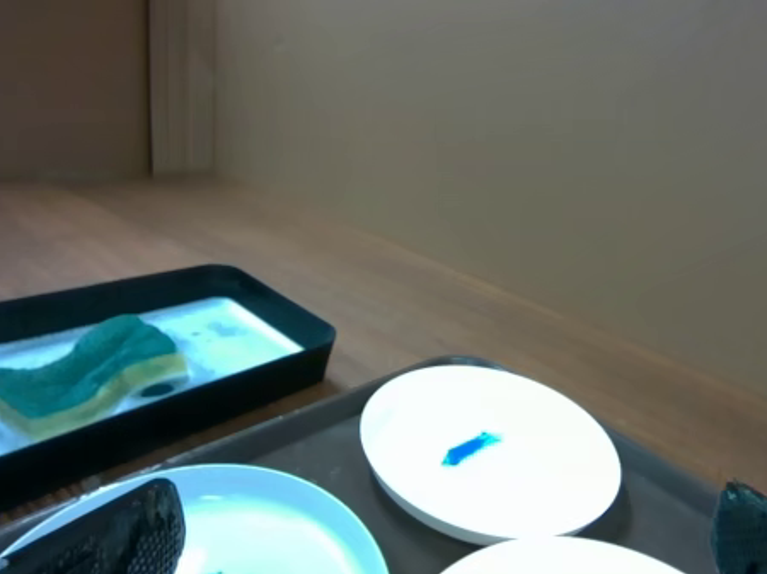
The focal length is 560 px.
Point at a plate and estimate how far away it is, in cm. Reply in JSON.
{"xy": [493, 459], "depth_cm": 39.8}
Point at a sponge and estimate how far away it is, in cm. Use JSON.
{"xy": [46, 399], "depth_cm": 34.5}
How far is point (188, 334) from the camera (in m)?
0.482
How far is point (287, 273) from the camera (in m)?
0.652
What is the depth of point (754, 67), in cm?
51.4
